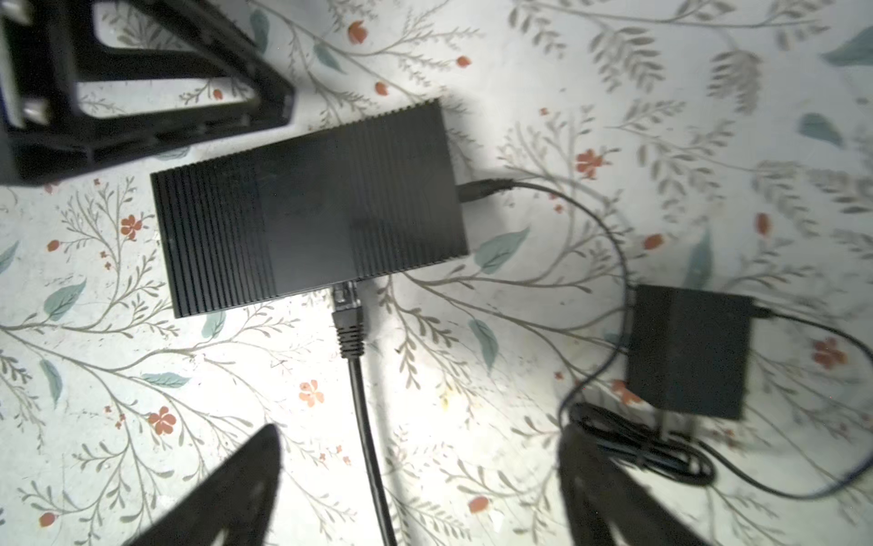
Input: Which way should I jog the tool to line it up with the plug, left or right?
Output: left
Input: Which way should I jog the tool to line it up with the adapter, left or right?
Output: right
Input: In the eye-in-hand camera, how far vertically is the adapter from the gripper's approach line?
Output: 0.002 m up
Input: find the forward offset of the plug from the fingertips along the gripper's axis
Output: 0.067 m
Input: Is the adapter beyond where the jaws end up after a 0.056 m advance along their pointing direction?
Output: nope
